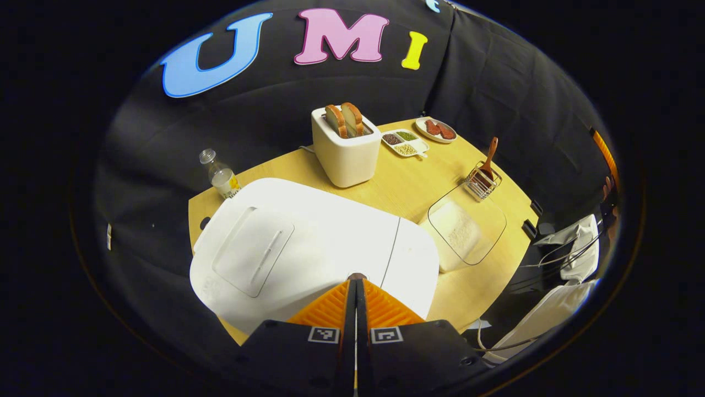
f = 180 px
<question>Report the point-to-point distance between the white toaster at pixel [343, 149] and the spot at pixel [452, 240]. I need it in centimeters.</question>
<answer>Estimated: 35.8 centimeters.</answer>
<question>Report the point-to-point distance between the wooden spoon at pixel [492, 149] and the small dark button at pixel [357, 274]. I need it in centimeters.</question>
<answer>Estimated: 57.9 centimeters.</answer>
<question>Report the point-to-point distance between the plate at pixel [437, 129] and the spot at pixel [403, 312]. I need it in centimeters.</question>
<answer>Estimated: 84.5 centimeters.</answer>
